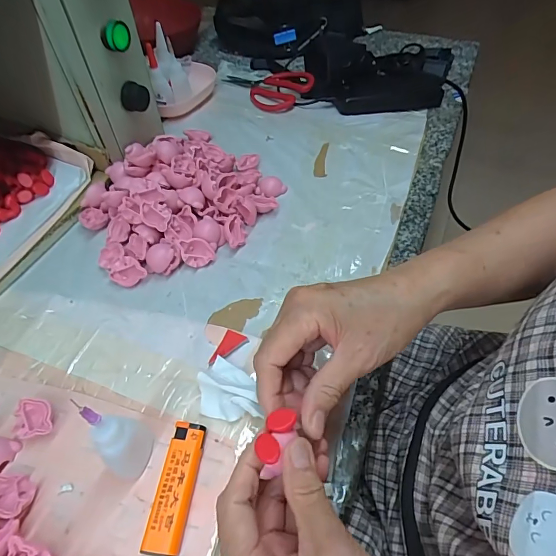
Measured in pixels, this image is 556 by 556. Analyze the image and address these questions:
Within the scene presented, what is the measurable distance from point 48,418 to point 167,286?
0.147m

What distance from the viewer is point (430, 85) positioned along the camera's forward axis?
0.612 metres

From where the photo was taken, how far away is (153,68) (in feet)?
1.802

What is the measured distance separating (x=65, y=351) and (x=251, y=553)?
0.242 metres

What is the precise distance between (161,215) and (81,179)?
0.417 ft

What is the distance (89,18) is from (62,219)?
20.0cm

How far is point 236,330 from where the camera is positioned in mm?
349

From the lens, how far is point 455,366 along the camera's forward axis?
1.364 ft

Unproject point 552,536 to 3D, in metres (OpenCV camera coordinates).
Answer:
(0.114, 0.107, 0.163)

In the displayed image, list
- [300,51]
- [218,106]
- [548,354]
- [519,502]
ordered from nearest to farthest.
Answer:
[519,502] < [548,354] < [218,106] < [300,51]

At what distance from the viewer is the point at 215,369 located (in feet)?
1.046

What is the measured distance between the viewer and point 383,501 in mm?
345

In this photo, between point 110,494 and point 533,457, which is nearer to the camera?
point 533,457

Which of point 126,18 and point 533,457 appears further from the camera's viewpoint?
point 126,18

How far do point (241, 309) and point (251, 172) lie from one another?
0.618 ft

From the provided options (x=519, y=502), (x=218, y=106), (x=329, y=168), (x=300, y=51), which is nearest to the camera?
(x=519, y=502)

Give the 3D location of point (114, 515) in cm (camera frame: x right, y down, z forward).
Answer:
(-11.1, 16.1, 26.5)

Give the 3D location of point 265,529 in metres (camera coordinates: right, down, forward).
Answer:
(-0.007, 0.141, 0.220)

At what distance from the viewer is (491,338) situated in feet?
1.423

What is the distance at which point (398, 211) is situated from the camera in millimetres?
443

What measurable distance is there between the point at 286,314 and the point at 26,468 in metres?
0.228

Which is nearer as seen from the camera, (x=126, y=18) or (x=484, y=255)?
(x=484, y=255)

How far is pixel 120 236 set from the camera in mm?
417
